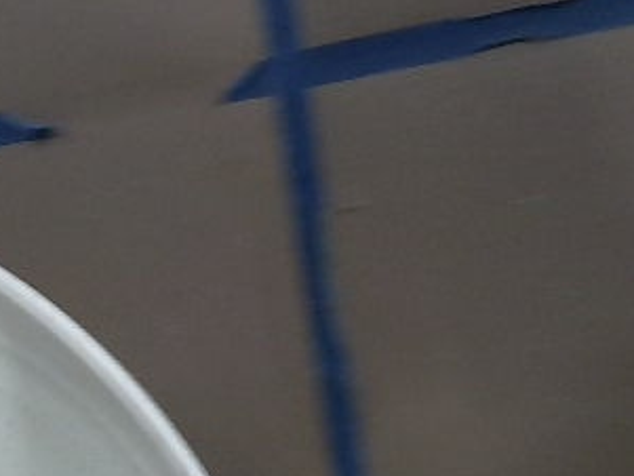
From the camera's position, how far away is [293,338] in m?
0.27

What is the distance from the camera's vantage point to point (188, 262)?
0.896 ft

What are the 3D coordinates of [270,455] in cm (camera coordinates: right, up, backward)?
(-1.3, -6.1, -27.0)

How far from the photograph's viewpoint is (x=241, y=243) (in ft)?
0.88

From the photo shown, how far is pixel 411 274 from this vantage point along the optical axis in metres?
0.26

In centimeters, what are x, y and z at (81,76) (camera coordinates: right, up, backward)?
(-6.8, 4.6, -27.9)

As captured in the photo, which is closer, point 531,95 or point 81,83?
point 531,95

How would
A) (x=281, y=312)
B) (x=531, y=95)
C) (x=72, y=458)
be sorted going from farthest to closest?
(x=281, y=312) → (x=531, y=95) → (x=72, y=458)

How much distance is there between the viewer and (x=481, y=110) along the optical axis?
0.25m

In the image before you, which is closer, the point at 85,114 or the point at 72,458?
the point at 72,458

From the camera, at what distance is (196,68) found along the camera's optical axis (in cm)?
26.9

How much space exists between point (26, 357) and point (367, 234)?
10.7cm

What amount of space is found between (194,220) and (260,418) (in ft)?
0.19

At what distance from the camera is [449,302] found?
253 millimetres

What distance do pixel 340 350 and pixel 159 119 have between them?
0.268 ft

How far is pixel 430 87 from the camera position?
0.25 meters

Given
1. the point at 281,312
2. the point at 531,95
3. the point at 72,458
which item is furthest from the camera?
the point at 281,312

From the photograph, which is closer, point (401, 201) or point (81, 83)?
point (401, 201)

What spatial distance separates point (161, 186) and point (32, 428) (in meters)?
0.11

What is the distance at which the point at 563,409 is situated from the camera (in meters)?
0.25

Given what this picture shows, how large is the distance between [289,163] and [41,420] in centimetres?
11.0

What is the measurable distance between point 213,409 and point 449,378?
6.8cm

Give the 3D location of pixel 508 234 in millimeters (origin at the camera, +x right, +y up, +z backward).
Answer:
(47, 1, -248)
